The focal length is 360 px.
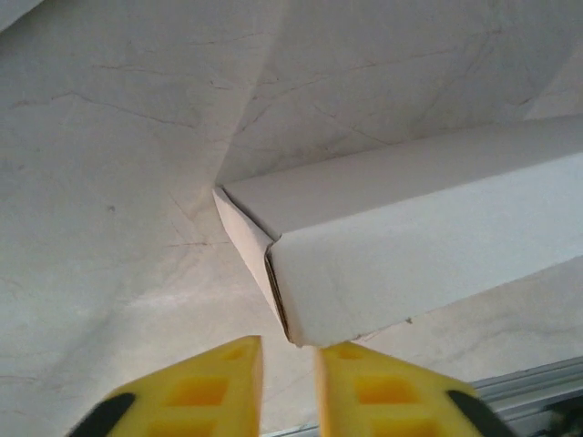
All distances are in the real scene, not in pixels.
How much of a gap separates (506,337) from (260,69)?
0.981 ft

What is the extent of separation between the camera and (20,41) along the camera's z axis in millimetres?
164

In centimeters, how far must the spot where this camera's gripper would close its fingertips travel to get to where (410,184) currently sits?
6.2

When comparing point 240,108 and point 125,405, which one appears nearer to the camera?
point 125,405

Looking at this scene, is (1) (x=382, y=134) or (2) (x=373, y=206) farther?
(1) (x=382, y=134)

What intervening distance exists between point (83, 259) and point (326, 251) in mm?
164

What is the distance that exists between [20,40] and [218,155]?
0.341 feet

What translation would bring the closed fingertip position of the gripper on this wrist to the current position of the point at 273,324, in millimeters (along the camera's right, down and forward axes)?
(-9, 35, 147)

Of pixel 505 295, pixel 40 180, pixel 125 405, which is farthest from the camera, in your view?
pixel 505 295

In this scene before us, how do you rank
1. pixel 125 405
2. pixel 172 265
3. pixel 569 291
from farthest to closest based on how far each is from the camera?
pixel 569 291 → pixel 172 265 → pixel 125 405

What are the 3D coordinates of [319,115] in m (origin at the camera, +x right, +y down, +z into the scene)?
(0.020, -0.063, 0.214)

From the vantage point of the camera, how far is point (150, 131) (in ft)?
0.622

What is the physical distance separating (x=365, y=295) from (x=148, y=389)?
1.97 inches

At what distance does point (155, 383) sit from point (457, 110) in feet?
0.811

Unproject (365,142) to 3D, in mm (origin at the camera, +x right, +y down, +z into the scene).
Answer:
(50, -49, 227)

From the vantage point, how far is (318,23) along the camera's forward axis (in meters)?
0.201

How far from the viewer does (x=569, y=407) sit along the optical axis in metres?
0.357

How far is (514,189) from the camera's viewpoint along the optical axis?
100 millimetres

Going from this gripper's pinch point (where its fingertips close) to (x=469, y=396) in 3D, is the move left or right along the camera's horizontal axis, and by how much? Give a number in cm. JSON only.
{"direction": "right", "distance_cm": 3.1}

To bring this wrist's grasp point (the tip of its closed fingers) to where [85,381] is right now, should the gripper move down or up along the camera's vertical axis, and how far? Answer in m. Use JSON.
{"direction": "down", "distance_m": 0.061}

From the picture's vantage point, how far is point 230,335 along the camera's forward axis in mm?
232

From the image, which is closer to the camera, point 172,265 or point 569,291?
point 172,265

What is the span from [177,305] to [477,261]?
6.87 inches

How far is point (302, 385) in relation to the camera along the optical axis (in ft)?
0.848

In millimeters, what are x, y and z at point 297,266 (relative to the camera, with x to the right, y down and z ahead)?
(3, 11, 83)

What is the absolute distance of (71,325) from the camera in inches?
7.93

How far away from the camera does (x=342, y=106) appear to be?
0.217m
